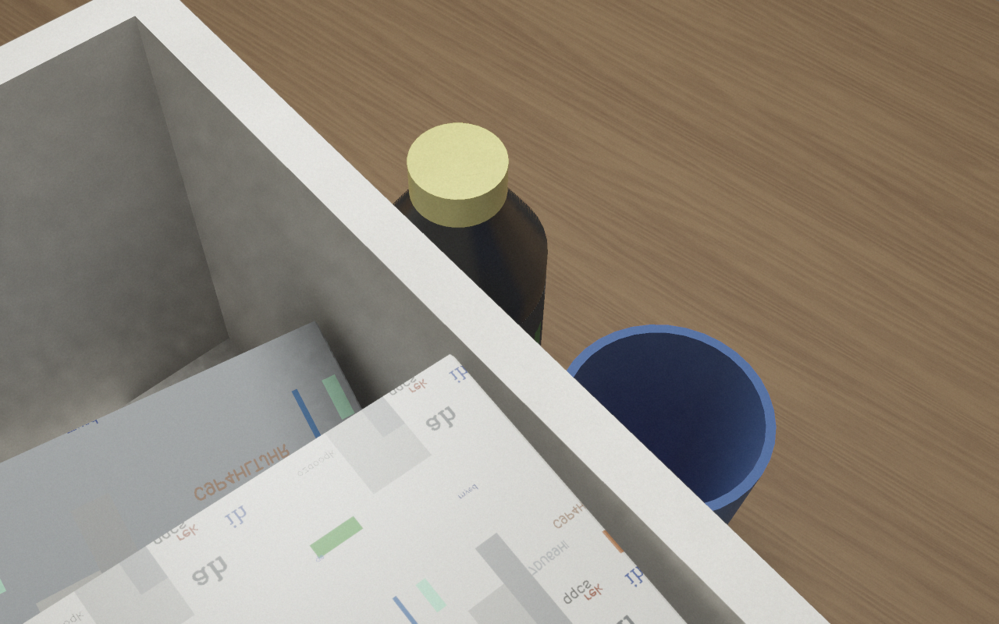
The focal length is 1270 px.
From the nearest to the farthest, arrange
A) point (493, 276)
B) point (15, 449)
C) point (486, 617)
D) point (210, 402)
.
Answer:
point (486, 617) < point (210, 402) < point (493, 276) < point (15, 449)

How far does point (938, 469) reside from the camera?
0.47m

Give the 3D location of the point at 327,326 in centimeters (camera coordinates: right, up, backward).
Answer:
(-5.2, -0.4, -38.2)

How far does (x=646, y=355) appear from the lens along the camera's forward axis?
1.323ft

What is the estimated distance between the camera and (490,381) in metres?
0.30

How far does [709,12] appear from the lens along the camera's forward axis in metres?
0.61

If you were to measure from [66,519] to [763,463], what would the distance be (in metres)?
0.19

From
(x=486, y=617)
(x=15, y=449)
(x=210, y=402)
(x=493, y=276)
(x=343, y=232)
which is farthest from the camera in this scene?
(x=15, y=449)

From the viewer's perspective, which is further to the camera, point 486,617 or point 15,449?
point 15,449

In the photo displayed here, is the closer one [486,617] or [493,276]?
[486,617]

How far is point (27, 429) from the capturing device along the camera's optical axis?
1.478 feet

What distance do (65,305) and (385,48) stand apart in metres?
0.23

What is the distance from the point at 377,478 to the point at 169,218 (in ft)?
0.62

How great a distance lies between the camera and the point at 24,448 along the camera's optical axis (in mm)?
456

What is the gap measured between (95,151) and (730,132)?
0.963 feet

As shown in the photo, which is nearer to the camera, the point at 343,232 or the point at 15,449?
the point at 343,232

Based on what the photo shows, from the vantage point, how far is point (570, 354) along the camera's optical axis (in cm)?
50.0

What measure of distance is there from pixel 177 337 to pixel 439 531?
236mm

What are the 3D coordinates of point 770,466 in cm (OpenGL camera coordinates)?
(10.1, -5.8, -47.3)

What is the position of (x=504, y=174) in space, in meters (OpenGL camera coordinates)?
(0.001, 0.040, -0.371)

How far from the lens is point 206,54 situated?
35.3 cm

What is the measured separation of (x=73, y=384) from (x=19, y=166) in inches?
4.27

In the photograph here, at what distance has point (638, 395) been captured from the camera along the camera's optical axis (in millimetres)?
419
